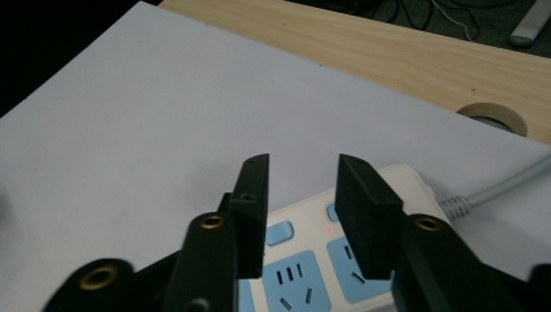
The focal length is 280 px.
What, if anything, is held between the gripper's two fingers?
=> The fingers are open and do not appear to be holding anything.
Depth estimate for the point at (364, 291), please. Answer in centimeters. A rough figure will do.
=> The camera is 15 centimetres from the point at (364, 291).
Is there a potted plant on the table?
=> No, there isn't.
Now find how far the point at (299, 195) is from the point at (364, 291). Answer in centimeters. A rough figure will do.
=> Roughly 8 centimetres in a straight line.
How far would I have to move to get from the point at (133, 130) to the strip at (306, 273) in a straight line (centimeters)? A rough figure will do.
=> roughly 26 centimetres
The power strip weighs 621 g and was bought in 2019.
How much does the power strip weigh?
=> 621 g
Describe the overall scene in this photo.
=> A white power strip with light blue sockets and switches lies on a white surface, beneath the open black fingers of a gripper. A grey cable runs from the strip to the right. Behind the white surface is a light wood tabletop with a round hole, and some cables can be seen beyond its edge.
